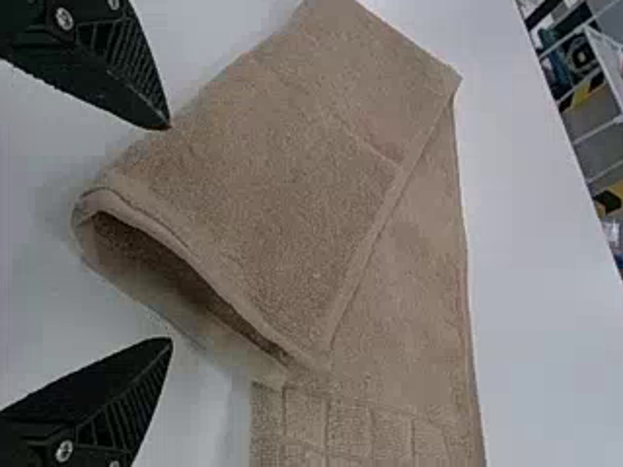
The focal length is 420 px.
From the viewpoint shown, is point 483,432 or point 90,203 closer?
point 90,203

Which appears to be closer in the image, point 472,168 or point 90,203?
point 90,203

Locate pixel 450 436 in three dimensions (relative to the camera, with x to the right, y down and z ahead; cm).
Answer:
(9.2, 13.4, 27.3)

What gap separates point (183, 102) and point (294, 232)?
12.5 centimetres

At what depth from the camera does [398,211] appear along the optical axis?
348 mm

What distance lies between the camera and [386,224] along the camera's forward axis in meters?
0.335

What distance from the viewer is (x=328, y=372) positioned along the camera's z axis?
262 mm

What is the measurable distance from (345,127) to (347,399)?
0.708 feet

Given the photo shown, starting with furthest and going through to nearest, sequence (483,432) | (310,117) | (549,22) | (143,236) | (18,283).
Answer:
(549,22) → (310,117) → (483,432) → (143,236) → (18,283)

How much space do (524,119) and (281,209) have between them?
15.37 inches

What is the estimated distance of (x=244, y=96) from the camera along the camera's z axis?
329 mm

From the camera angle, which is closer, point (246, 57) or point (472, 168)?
point (246, 57)

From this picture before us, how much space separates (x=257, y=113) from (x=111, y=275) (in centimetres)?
16.2

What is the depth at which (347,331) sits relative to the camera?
0.281m

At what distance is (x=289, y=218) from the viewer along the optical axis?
0.981 feet

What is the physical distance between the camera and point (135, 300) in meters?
0.240

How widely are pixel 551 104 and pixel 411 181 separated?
0.353 m

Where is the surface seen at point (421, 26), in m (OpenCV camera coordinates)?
(0.135, -0.254, 0.506)

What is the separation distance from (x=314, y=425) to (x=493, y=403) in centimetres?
15.5

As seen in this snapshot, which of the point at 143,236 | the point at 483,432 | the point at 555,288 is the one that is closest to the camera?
the point at 143,236

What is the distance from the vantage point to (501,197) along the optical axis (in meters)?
0.429

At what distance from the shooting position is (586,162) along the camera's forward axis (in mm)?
2132

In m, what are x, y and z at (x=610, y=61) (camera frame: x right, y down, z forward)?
(1.345, -0.777, 1.803)
